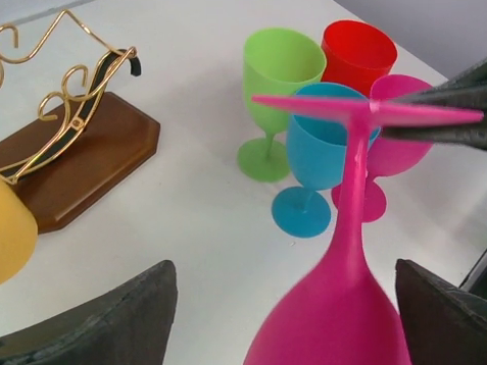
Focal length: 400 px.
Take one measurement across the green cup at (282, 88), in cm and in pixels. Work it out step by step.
Physical size ≈ 18.2 cm
Opposite edges: (277, 180), (286, 29)
Size in pixels = √((286 − 277)² + (180 − 29)²) = 151 px
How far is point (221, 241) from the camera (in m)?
0.458
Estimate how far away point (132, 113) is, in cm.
51.5
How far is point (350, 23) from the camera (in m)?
0.441
